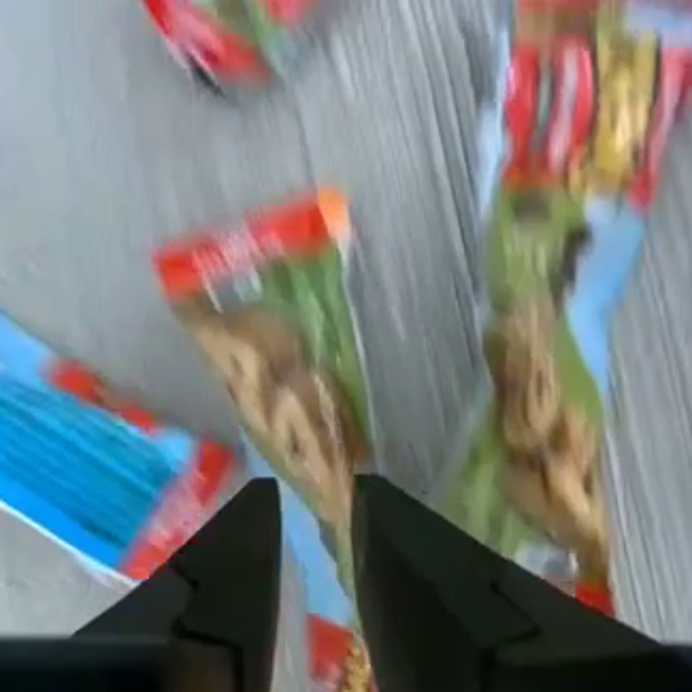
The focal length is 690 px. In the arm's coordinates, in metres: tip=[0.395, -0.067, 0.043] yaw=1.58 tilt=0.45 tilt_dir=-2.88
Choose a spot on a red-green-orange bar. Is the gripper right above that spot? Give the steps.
Red-green-orange bar: pixel (284, 365)
Going straight down, the gripper lands at: (326, 495)
Gap right in the image ≈ -0.009 m
Gap up in the image ≈ 0.027 m
Image right, in the arm's axes = (cos(yaw), sin(yaw)) = (cos(1.58), sin(1.58)) = (-0.009, 1.000)
Image up, in the arm's axes = (-sin(yaw), cos(yaw)) = (-1.000, -0.009)
Move = gap right × image right + gap up × image up = -0.009 × (-0.009, 1.000) + 0.027 × (-1.000, -0.009) = (-0.027, -0.009) m
New position = tip + move = (0.395, -0.067) + (-0.027, -0.009) = (0.368, -0.076) m
Distance to move = √((-0.027)² + (-0.009)²) = 0.028 m
Lined up (within 0.02 m)? 0.028 ≥ 0.02, so no
